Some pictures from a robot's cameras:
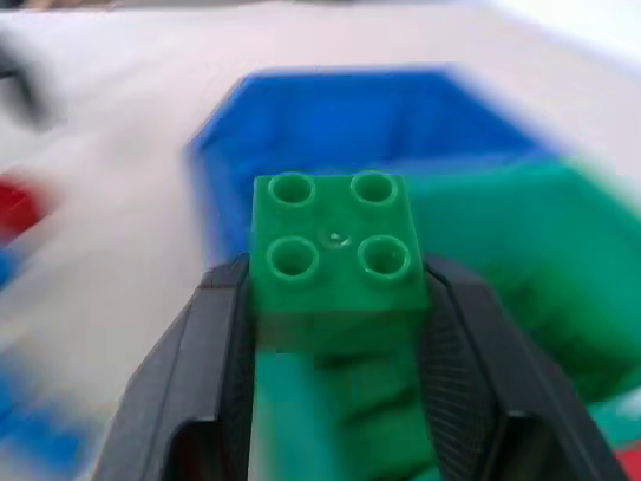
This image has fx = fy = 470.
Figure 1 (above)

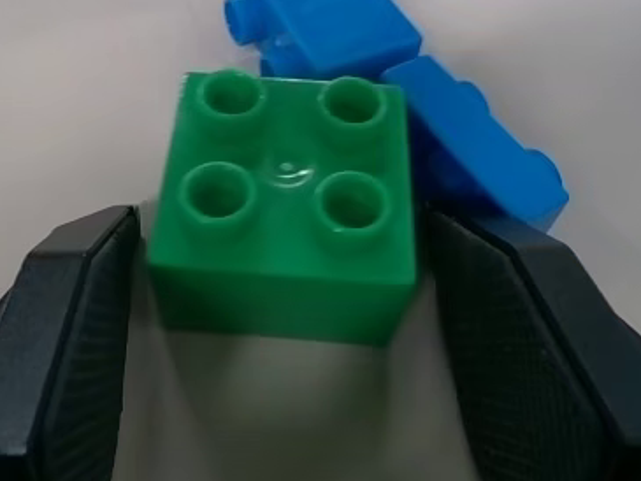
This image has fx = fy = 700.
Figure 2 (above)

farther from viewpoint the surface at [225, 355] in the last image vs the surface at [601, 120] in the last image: The surface at [601, 120] in the last image
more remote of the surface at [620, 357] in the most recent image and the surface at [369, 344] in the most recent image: The surface at [369, 344] in the most recent image
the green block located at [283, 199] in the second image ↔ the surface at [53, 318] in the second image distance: 3.2 centimeters
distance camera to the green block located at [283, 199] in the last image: 8.8 centimeters
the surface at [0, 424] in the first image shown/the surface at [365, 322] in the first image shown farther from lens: The surface at [0, 424] in the first image shown
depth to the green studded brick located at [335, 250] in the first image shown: 8.7 centimeters
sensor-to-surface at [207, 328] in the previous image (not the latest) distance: 6.7 centimeters
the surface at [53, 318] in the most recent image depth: 6.9 centimeters
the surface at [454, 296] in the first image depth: 7.4 centimeters
